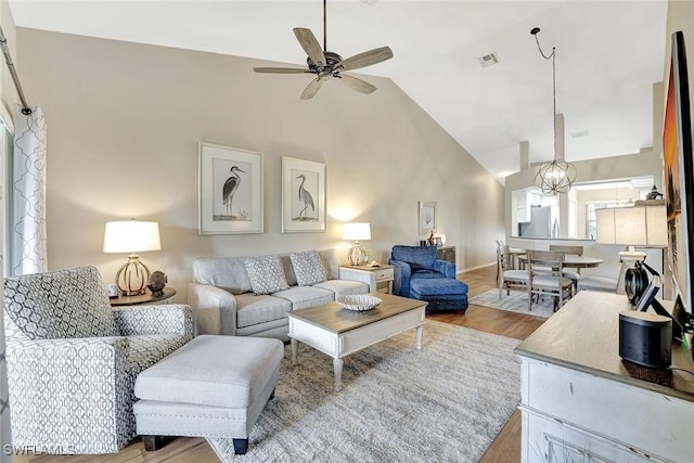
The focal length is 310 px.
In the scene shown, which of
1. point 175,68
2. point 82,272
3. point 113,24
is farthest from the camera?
point 175,68

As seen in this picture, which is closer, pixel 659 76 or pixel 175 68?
pixel 175 68

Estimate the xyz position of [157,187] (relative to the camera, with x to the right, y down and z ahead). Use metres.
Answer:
(-1.96, -0.46, 3.22)

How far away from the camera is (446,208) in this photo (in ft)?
23.7

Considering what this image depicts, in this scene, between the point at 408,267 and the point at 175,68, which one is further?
the point at 408,267

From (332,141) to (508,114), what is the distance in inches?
144

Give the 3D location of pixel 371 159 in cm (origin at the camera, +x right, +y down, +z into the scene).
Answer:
(42, -125, 542)

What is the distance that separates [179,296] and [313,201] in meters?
2.12

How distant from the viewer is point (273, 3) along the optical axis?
9.00 ft

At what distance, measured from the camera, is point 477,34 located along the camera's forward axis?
3.94 meters

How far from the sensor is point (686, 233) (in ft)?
3.07

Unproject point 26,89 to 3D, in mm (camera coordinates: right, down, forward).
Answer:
(-2635, -1168, 2562)

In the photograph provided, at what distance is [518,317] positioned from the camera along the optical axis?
4.18 meters

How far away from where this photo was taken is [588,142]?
22.0ft

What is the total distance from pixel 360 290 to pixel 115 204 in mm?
2733

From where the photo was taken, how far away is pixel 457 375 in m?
2.54

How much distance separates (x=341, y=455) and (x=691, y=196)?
1.85 m

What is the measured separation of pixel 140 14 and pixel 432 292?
428 centimetres

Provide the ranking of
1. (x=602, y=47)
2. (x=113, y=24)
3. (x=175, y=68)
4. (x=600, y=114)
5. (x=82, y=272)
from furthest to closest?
(x=600, y=114) > (x=602, y=47) > (x=175, y=68) > (x=113, y=24) > (x=82, y=272)

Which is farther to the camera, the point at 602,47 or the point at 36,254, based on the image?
the point at 602,47

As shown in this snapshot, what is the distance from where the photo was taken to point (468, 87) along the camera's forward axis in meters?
5.44

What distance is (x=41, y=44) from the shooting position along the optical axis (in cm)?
262

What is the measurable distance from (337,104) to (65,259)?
384 cm
